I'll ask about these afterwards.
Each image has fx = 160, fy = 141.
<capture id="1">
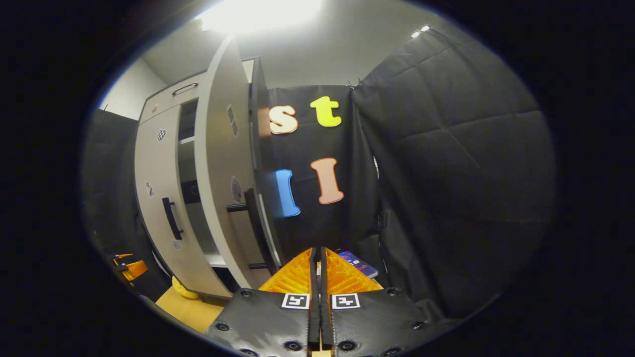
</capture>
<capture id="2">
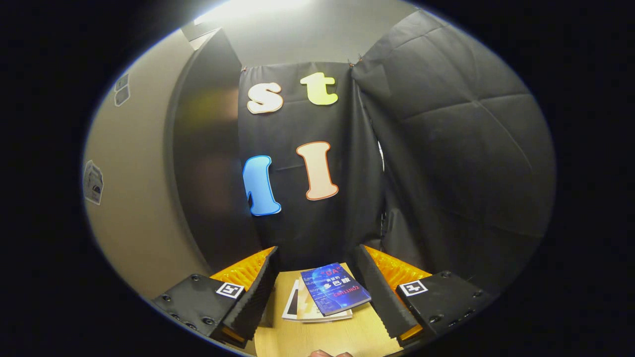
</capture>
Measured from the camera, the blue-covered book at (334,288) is 17 inches away.
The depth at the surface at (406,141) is 21 inches.
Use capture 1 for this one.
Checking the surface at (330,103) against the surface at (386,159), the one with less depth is the surface at (386,159).
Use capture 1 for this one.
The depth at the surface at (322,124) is 39 inches.
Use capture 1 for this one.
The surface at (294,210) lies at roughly 35 inches from the camera.
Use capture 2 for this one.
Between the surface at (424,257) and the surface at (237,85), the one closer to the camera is the surface at (237,85).
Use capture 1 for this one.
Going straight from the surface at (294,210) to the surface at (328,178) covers 12 inches.
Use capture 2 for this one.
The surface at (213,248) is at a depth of 9 inches.
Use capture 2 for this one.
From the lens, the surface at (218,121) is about 13 inches away.
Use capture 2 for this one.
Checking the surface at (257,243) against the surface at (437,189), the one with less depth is the surface at (437,189).
